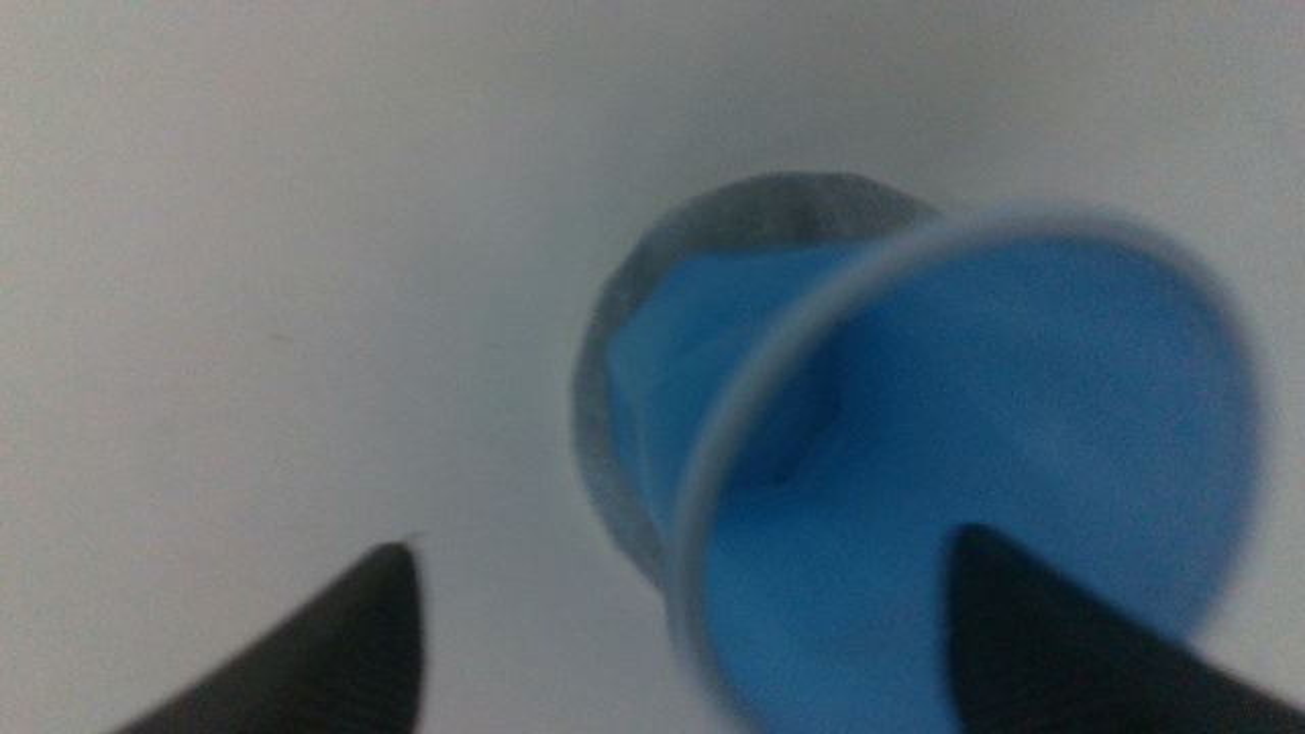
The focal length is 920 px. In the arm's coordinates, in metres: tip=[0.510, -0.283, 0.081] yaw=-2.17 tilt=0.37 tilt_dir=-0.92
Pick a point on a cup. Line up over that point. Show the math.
Cup: pixel (959, 410)
Where the gripper would land: (641, 508)
Gap right in the image ≈ 0.067 m
Gap up in the image ≈ 0.015 m
Image right, in the arm's axes = (cos(yaw), sin(yaw)) = (cos(-2.17), sin(-2.17)) = (-0.564, -0.826)
Image up, in the arm's axes = (-sin(yaw), cos(yaw)) = (0.826, -0.564)
Move = gap right × image right + gap up × image up = 0.067 × (-0.564, -0.826) + 0.015 × (0.826, -0.564) = (-0.025, -0.064) m
Target = tip + move = (0.510, -0.283) + (-0.025, -0.064) = (0.485, -0.347) m
Distance to move = √((-0.025)² + (-0.064)²) = 0.069 m
Lined up before moving (within 0.02 m)? 0.069 ≥ 0.02, so no
